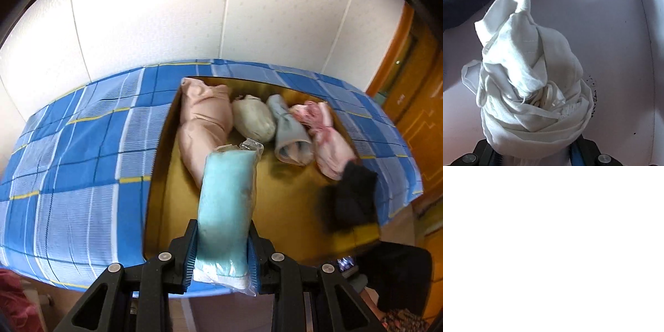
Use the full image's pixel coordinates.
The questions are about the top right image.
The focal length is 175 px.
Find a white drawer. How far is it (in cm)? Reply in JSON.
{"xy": [631, 39], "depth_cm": 15.3}
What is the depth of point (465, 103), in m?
0.180
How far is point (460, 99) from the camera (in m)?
0.181
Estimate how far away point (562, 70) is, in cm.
8.8
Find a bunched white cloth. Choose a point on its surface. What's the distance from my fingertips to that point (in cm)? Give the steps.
Where the fingertips would meet: at (537, 125), depth ≈ 12.9 cm
Bunched white cloth: at (534, 84), depth ≈ 7.8 cm
Forward = object depth − fingertip depth = 7.8 − 12.9 = -5.1 cm
Right of the fingertips ≈ -0.2 cm
Down from the fingertips ≈ -3.3 cm
Straight-line distance = √(forward² + right² + down²) = √((-5.1)² + (-0.2)² + (-3.3)²) = 6.1 cm
